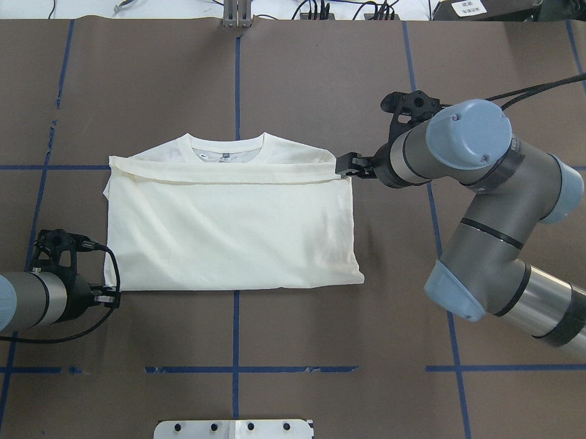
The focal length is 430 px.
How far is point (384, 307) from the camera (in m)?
0.797
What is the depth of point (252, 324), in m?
0.786
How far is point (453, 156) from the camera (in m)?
0.474
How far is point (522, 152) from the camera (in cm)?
48.4
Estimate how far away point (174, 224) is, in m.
0.841
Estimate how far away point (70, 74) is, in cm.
97.8
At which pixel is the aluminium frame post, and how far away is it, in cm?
(237, 13), 99.0 cm
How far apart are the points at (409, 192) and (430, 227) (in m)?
0.084
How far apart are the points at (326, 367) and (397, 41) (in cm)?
77.1
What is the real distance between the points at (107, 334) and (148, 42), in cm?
67.9
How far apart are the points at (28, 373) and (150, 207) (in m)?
0.366
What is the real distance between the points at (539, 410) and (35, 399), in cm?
87.1
